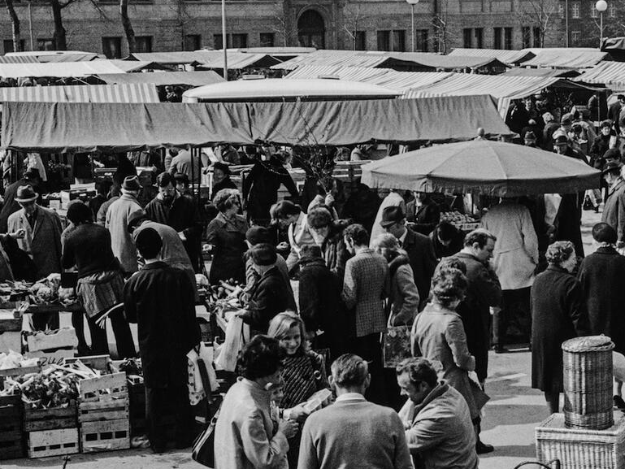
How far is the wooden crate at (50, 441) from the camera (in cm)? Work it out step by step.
Opposite edges: (26, 444), (78, 440)
Real size ≈ 41.1 cm
Size in pixels = √((78 − 26)² + (444 − 440)²) = 52 px
Focal length ≈ 1530 px
Distance from the camera = focal length × real size / size in pixels = 1530 × 41.1 / 52 = 1209.3 cm
